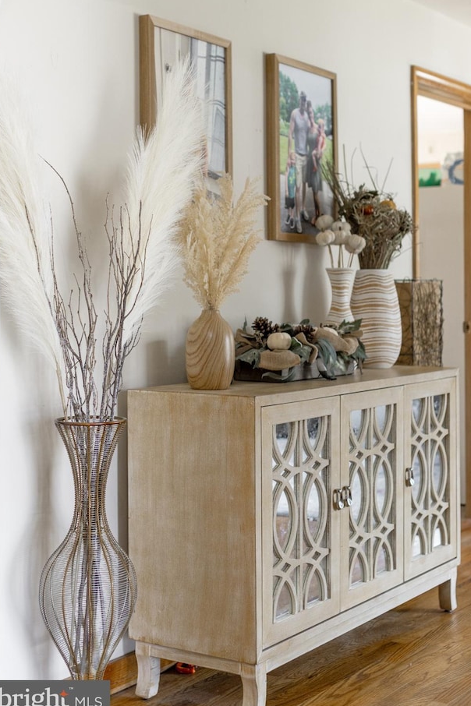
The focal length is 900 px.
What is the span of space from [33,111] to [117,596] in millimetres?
1252

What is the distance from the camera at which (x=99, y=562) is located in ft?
7.40

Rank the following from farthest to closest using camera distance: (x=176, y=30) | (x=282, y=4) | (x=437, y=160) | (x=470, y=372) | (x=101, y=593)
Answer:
(x=437, y=160) → (x=470, y=372) → (x=282, y=4) → (x=176, y=30) → (x=101, y=593)

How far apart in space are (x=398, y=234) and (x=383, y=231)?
74 mm

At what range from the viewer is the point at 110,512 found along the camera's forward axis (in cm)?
257

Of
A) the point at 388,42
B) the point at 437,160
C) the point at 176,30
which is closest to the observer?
the point at 176,30

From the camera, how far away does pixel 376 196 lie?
133 inches

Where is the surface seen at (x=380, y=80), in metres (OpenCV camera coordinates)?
(0.61, -1.15, 3.77)

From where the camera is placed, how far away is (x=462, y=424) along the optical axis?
15.7 ft

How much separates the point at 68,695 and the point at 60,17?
1.71m

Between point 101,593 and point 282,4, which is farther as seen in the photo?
point 282,4

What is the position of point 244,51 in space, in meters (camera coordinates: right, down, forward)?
(0.03, -1.03, 3.04)

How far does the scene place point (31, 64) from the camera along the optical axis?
2.31m

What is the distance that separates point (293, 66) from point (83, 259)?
1.24 m

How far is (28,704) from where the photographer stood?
2027mm

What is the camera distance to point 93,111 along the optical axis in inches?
98.5

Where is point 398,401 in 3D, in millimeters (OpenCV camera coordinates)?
(522, 156, 2879)

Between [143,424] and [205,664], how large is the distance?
0.66 metres

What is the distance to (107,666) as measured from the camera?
2.51m

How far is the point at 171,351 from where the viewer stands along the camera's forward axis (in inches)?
109

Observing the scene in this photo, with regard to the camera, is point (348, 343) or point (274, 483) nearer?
point (274, 483)

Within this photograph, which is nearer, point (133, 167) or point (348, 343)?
point (133, 167)

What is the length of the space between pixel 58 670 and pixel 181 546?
0.46 m
